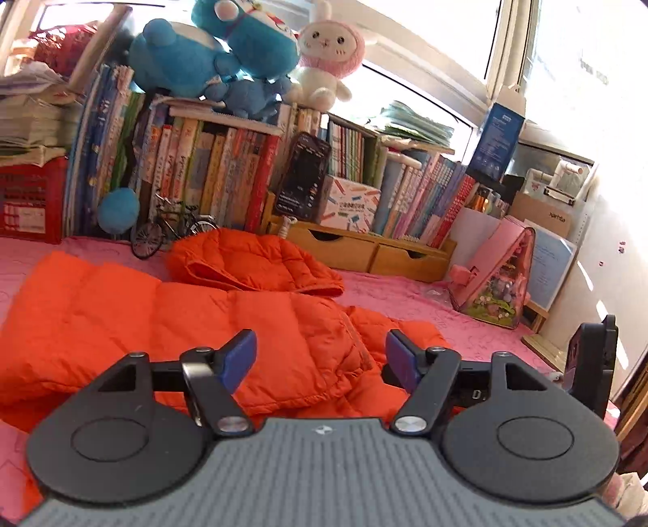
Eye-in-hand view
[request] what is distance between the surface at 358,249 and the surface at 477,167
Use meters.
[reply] 0.418 m
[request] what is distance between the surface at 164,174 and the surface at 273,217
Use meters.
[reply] 0.215 m
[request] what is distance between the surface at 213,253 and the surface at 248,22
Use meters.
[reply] 0.397 m
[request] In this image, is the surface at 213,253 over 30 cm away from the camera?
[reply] yep
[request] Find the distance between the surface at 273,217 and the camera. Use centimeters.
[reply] 53.6 cm
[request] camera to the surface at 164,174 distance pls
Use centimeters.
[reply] 45.3 cm
